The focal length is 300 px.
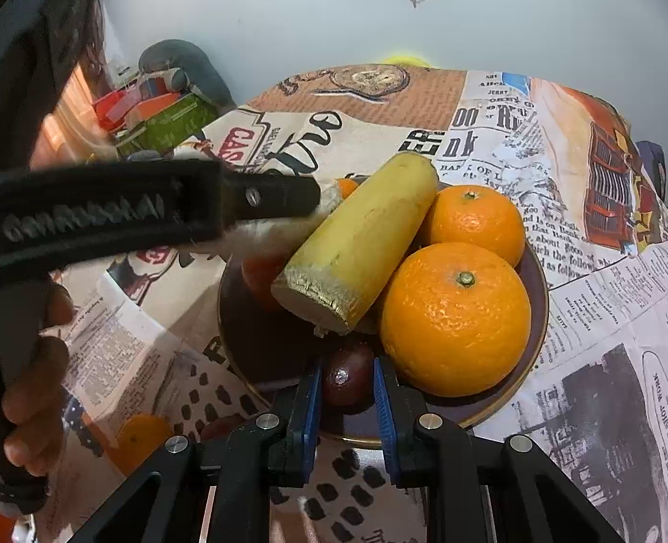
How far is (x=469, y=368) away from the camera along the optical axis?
0.308 ft

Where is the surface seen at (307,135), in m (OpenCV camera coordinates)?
(-0.033, -0.167, 0.339)

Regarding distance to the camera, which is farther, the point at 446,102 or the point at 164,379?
the point at 446,102

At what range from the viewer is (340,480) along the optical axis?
0.353 feet

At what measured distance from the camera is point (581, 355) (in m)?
0.117

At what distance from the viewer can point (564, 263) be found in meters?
0.156

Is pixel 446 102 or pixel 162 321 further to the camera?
pixel 446 102

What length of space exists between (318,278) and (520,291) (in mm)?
78

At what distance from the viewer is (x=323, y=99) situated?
397 mm

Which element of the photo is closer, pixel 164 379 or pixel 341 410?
pixel 341 410

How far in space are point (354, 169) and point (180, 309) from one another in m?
0.206

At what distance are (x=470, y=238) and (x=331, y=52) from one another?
4.202 ft

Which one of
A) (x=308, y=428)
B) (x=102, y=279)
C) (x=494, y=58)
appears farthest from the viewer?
(x=494, y=58)

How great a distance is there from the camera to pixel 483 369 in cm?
9.3

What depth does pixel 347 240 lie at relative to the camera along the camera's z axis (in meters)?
0.105

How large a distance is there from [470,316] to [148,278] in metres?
0.262

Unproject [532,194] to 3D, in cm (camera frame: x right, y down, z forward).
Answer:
(16.5, -6.8, 20.4)

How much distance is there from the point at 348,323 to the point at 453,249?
0.176ft

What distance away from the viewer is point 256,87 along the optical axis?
4.097 ft

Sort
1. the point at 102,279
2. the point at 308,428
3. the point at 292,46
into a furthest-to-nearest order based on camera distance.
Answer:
the point at 292,46 → the point at 102,279 → the point at 308,428

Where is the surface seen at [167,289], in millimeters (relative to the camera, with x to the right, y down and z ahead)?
(-138, 13, 220)

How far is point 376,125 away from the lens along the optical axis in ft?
1.136

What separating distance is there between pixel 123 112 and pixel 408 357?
5.497 feet
